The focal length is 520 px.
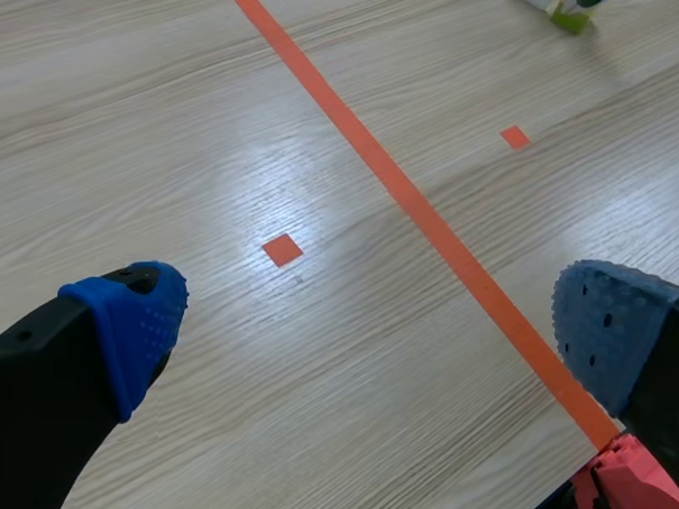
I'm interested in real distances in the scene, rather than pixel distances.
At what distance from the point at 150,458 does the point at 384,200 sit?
0.728 ft

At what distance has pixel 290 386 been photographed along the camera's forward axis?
296 mm

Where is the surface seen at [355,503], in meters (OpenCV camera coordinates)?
(0.009, 0.133, 0.271)

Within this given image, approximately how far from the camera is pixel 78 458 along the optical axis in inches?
3.33

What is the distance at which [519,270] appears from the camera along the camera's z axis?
1.166 feet

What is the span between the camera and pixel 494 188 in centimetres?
38.7

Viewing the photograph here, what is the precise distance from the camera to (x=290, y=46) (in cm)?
43.0

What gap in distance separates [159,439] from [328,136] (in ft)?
0.79

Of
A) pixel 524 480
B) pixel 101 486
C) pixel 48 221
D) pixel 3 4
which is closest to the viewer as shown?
pixel 101 486

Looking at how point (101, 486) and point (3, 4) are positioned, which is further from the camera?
point (3, 4)

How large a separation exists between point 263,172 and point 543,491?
0.27 metres

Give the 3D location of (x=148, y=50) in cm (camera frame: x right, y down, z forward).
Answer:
(-15.3, -16.4, 40.8)

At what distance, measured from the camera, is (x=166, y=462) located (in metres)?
0.27

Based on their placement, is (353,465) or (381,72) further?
(381,72)

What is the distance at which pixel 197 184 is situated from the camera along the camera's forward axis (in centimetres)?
35.4

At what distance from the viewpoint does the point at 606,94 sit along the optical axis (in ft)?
1.49

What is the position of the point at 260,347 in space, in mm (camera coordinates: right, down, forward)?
(-47, 56, 305)

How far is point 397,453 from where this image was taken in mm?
287

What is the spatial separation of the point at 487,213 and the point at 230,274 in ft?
0.62

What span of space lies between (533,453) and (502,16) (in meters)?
0.39

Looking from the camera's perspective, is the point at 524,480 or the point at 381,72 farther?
the point at 381,72

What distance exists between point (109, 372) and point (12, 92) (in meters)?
0.37

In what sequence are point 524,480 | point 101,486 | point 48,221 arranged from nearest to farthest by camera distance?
point 101,486 → point 524,480 → point 48,221
